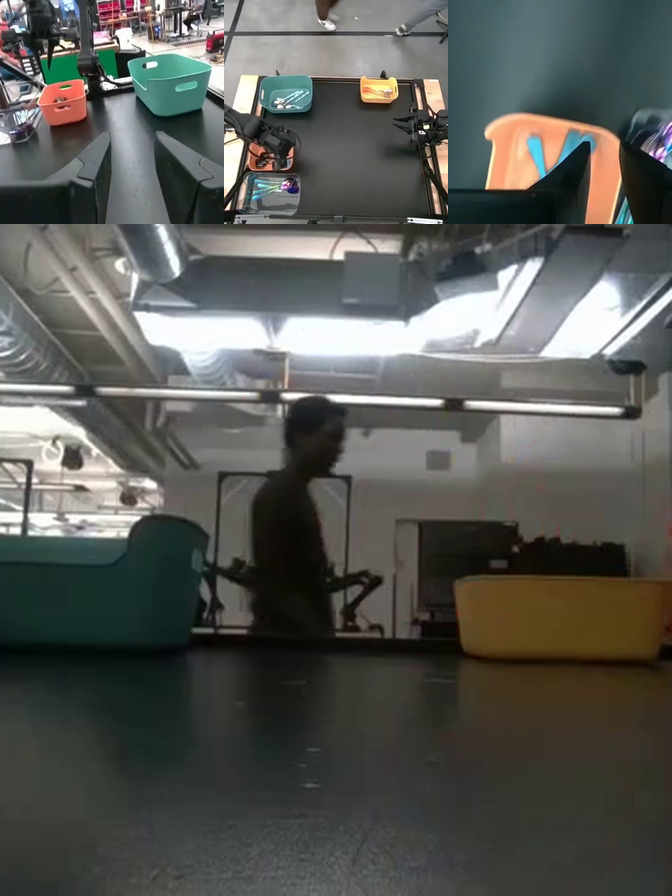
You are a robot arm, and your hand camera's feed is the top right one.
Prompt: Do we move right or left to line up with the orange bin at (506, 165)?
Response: The orange bin at (506, 165)? left.

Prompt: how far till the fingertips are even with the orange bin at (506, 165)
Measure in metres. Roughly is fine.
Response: Something like 0.13 metres.

